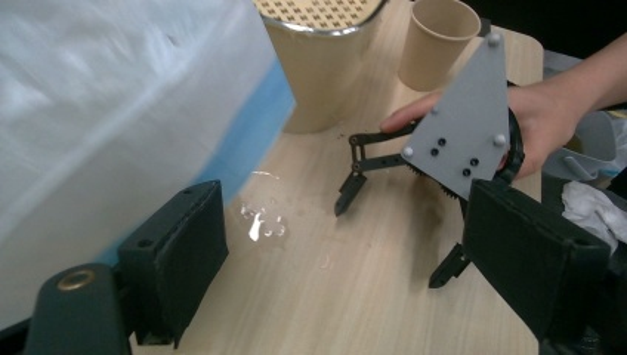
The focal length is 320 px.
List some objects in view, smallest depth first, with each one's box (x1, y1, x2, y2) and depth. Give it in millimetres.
- white plastic bag: [0, 0, 294, 330], 75 mm
- beige metal container: [254, 0, 384, 133], 240 mm
- white cloth: [562, 182, 627, 253], 364 mm
- brown paper cup: [398, 0, 481, 92], 375 mm

